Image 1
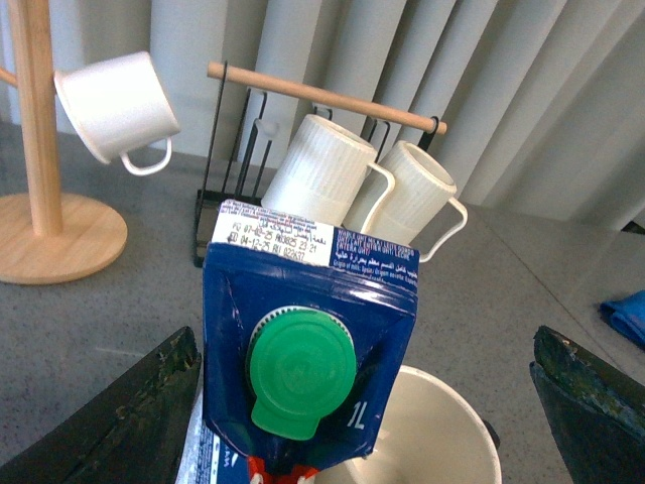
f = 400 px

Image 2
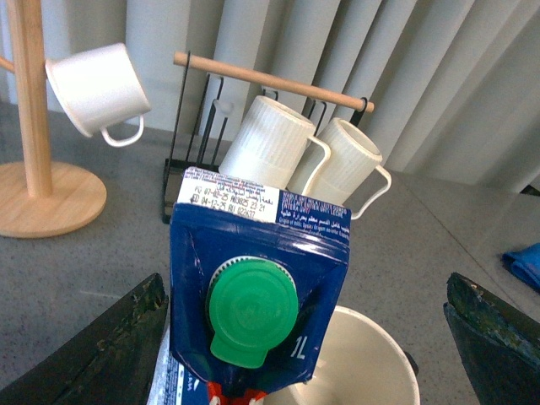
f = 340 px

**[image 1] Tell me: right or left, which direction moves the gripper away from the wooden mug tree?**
Right

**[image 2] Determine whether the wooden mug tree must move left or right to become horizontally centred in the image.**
Right

